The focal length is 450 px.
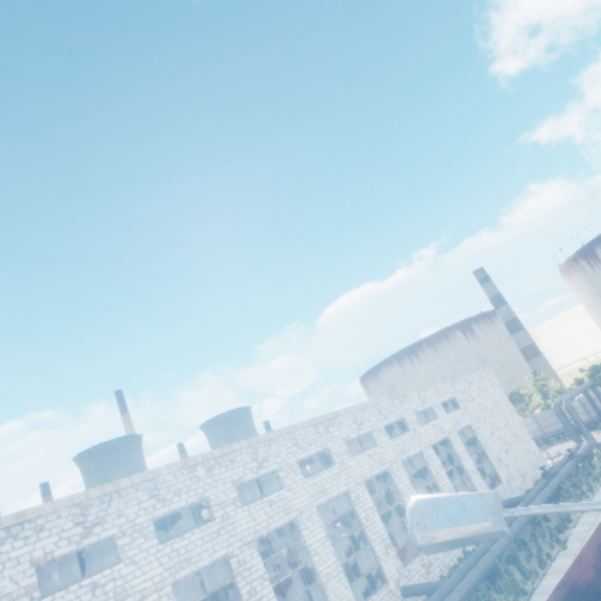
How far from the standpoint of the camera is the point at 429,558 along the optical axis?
2688 cm

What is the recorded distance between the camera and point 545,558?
23847 millimetres

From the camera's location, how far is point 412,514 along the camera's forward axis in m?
4.31

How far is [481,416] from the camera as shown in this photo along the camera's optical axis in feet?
135

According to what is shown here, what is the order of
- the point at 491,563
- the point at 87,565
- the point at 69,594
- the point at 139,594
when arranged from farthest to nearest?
the point at 87,565, the point at 491,563, the point at 139,594, the point at 69,594

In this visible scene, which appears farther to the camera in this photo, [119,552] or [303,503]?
[303,503]

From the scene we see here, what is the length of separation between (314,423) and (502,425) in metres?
24.9

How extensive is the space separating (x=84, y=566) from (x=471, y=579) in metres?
25.7

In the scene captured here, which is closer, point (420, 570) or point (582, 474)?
point (420, 570)

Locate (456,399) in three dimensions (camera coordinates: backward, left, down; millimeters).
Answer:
(-40051, -13386, 9123)

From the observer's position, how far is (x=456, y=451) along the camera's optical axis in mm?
35409

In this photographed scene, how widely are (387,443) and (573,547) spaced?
36.2 feet

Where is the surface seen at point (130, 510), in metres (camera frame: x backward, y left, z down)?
(-17.07, 6.91, 8.65)

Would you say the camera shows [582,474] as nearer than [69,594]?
No

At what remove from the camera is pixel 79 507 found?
52.1 feet

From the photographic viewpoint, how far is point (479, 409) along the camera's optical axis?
41807 mm

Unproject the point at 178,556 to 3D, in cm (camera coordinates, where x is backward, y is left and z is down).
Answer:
(-1731, 504, 1064)

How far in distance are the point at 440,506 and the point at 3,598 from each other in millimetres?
15955

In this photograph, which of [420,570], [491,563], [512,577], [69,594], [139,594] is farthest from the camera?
[420,570]

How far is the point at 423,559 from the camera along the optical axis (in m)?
26.5

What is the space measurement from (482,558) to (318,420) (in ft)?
35.9

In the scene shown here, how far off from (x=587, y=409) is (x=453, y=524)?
2551 inches

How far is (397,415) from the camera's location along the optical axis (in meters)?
32.8
